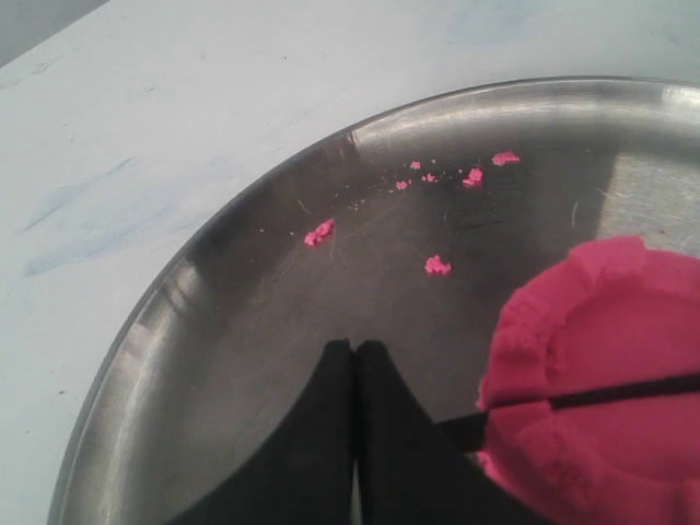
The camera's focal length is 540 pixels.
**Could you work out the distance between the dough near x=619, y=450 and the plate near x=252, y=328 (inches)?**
Roughly 4.5 in.

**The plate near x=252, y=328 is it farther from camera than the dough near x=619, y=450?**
Yes.

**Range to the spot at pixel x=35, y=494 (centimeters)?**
Roughly 16.2 cm.

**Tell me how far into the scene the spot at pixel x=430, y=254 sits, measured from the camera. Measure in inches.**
Roughly 7.4 in.

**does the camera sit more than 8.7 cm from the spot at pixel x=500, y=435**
Yes.

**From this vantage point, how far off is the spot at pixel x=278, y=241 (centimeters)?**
Roughly 20.1 cm.

